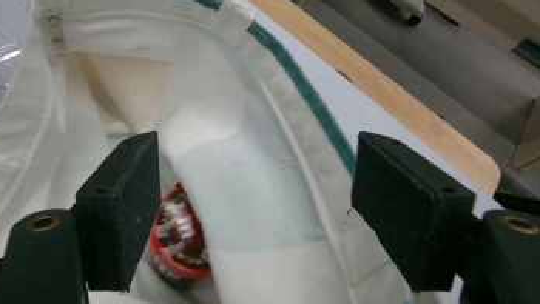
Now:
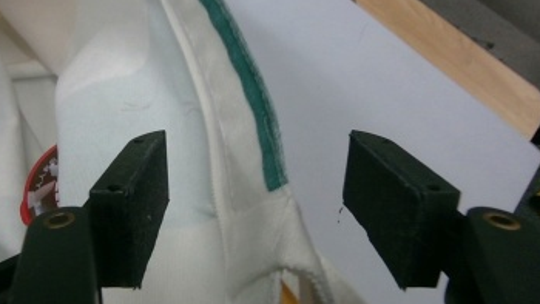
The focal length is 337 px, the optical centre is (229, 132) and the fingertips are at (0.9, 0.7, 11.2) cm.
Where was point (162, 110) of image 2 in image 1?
[261, 165]
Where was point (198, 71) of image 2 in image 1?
[296, 141]
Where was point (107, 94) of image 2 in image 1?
[213, 153]
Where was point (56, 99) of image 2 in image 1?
[171, 154]
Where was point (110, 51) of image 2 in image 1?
[202, 119]
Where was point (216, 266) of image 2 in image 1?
[332, 272]
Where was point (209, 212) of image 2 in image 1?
[316, 236]
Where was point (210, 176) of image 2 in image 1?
[316, 211]
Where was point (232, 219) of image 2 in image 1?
[341, 239]
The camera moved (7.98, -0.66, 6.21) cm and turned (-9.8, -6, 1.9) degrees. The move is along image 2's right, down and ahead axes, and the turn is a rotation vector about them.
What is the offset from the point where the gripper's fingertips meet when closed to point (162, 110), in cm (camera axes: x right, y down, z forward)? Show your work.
Match in image 1: (261, 165)
Lens distortion: small
With the camera's turn undone = (261, 165) rotated by (9.8, 6, -1.9) degrees = (297, 106)
Parallax in x = 297 - 162 = 135 px
Pixels from centre = 297 - 229 = 68 px
Depth = (focal length * move right - pixels from centre * move ahead) / parallax = (337 * 7.98 - 68 * 6.21) / 135 = (2689.26 - 422.28) / 135 = 2266.98 / 135 = 16.8 cm
Right of the camera = (x - centre x) * depth / focal length = (162 - 229) * 16.8 / 337 = -3.3 cm
Down from the camera = (y - centre y) * depth / focal length = (110 - 132) * 16.8 / 337 = -1.1 cm
From the fingertips = (right, down, depth) - fingertips = (-3.3, -1.1, 16.8) - (0.9, 0.7, 11.2) = (-4.2, -1.8, 5.6) cm
Would closing now pinch that exact spot? no
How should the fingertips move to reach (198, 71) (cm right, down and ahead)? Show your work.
Match in image 1: (296, 141)
Lens distortion: small
With the camera's turn undone = (296, 141) rotated by (9.8, 6, -1.9) degrees = (334, 79)
Parallax in x = 334 - 198 = 136 px
Pixels from centre = 334 - 229 = 105 px
Depth = (focal length * move right - pixels from centre * move ahead) / parallax = (337 * 7.98 - 105 * 6.21) / 136 = (2689.26 - 652.05) / 136 = 2037.21 / 136 = 15.0 cm
Right of the camera = (x - centre x) * depth / focal length = (198 - 229) * 15.0 / 337 = -1.4 cm
Down from the camera = (y - centre y) * depth / focal length = (71 - 132) * 15.0 / 337 = -2.7 cm
From the fingertips = (right, down, depth) - fingertips = (-1.4, -2.7, 15.0) - (0.9, 0.7, 11.2) = (-2.3, -3.4, 3.8) cm
Would closing now pinch that exact spot? no
